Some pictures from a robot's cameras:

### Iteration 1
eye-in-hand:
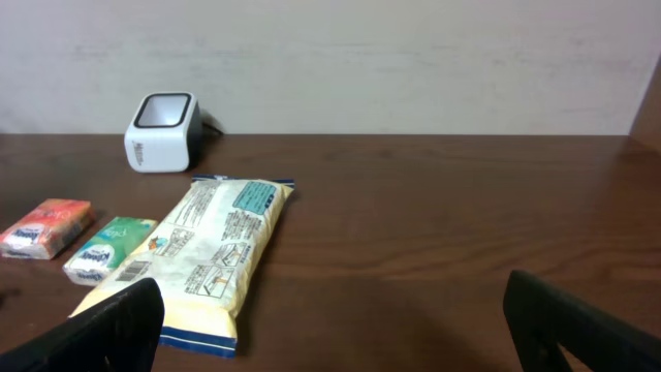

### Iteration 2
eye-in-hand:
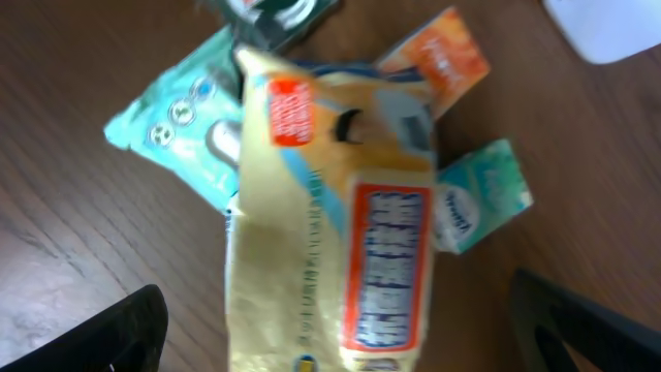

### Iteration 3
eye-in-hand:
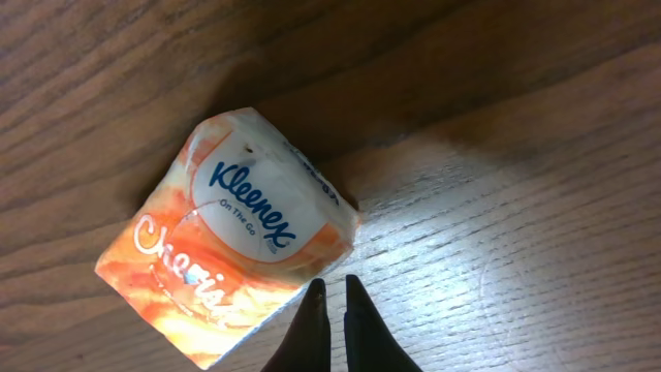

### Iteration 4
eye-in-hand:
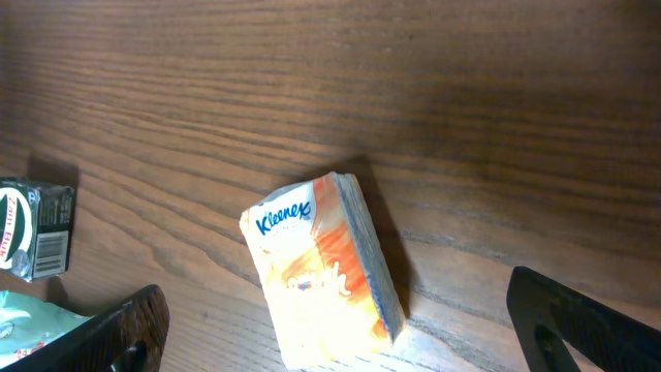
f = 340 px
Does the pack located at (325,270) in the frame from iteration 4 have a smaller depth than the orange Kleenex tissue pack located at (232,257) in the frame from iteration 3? no
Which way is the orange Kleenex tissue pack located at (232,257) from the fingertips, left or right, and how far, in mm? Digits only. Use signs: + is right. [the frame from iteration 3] -26
